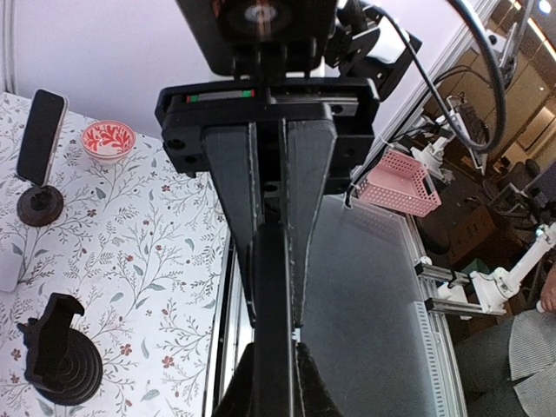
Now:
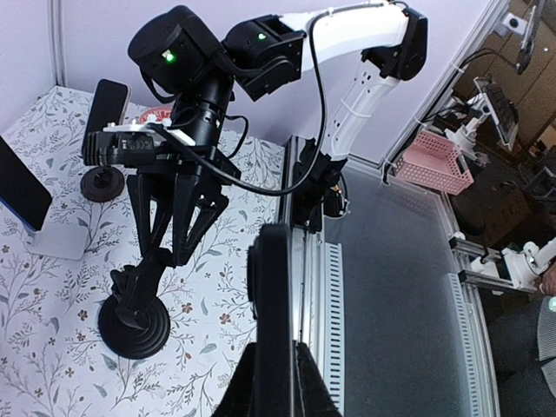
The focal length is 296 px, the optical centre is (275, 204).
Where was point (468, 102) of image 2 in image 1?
[438, 122]
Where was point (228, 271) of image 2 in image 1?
[172, 308]
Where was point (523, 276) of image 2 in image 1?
[492, 300]
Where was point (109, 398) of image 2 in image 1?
out of view
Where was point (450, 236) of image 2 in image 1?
[416, 262]
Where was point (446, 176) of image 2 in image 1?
[413, 198]
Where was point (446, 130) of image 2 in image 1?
[412, 149]
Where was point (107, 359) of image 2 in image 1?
[42, 404]
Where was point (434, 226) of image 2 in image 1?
[399, 251]
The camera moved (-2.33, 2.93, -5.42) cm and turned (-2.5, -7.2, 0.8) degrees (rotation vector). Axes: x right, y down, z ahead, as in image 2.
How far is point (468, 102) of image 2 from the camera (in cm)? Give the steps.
Match in image 1: (438, 122)
Lens distortion: too large to triangulate
Estimated depth ≈ 68.0 cm
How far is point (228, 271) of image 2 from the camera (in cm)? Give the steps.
Match in image 1: (172, 308)
Lens distortion: too large to triangulate
Estimated depth ≈ 50.2 cm
